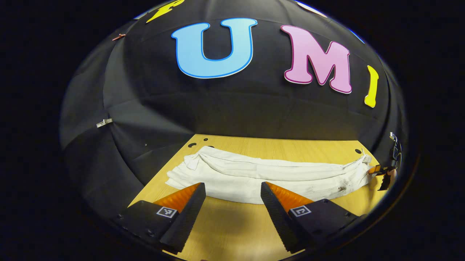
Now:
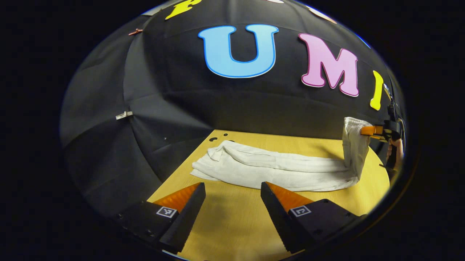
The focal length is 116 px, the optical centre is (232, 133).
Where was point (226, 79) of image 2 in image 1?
[199, 81]
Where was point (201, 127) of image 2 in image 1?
[180, 131]
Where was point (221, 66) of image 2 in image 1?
[193, 67]
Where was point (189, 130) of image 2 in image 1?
[169, 135]
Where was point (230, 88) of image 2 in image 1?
[205, 89]
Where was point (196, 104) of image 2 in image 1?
[172, 109]
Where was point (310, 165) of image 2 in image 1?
[296, 173]
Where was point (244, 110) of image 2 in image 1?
[222, 113]
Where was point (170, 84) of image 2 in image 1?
[146, 88]
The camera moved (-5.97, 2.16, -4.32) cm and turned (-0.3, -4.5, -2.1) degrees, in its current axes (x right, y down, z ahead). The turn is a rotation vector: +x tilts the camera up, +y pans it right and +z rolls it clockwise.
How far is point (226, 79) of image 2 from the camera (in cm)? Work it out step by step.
In image 1: (199, 81)
Lens distortion: too large to triangulate
Estimated depth: about 44.7 cm
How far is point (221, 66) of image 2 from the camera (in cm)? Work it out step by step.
In image 1: (193, 67)
Lens distortion: too large to triangulate
Estimated depth: about 40.2 cm
